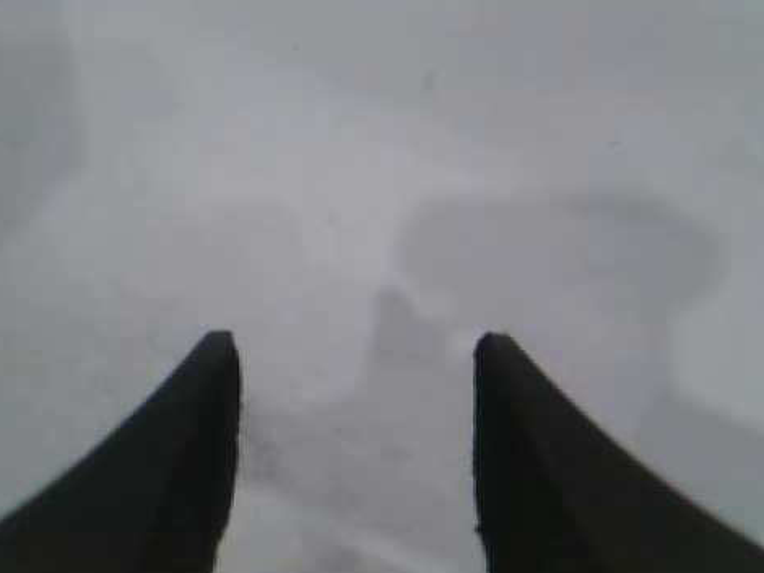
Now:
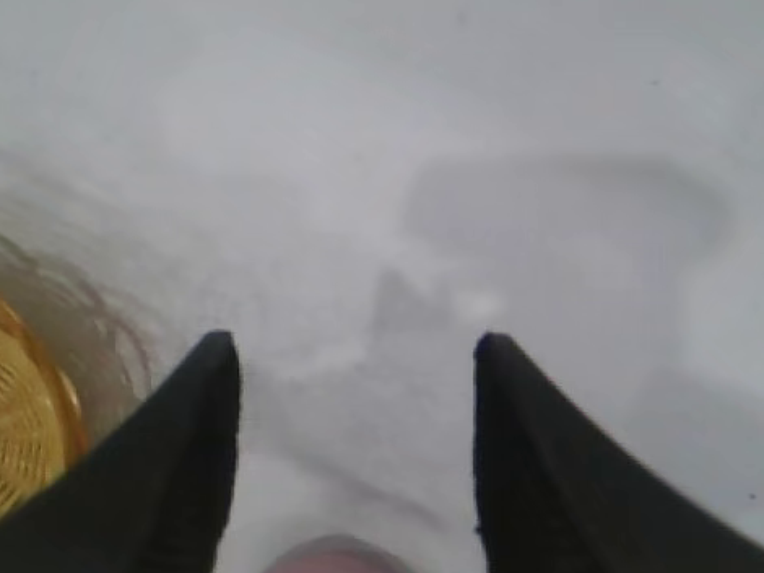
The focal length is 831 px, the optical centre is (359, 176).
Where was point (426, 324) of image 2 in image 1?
[418, 357]
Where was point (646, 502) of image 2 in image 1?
on the gripper
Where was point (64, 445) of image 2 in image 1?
hidden
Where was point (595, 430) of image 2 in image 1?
on the gripper
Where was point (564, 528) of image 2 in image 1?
on the gripper
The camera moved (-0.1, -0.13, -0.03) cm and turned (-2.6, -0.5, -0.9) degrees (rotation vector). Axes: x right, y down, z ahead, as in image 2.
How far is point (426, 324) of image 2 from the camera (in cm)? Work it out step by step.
Same point in image 1: (418, 357)
Lens distortion: small
Without the rotation = (418, 357) rotated by (2.6, 0.5, 0.9) degrees = (422, 319)
Parallax in y = 319 - 324 = -5 px, too small to triangulate
Depth by eye ≈ 23.3 cm
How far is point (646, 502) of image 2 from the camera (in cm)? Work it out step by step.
Same point in image 1: it moves with the camera, so can't triangulate
Depth by eye ≈ 7.9 cm
